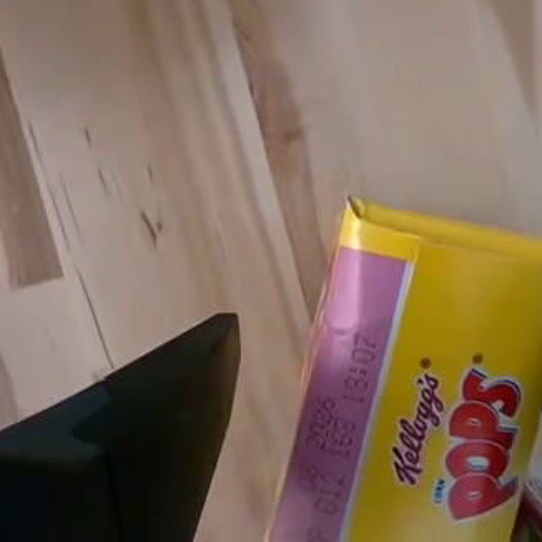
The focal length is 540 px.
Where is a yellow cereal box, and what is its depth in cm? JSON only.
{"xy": [448, 293], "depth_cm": 8.4}
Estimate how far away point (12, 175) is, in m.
0.21
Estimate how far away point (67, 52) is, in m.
0.20
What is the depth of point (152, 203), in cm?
20.9
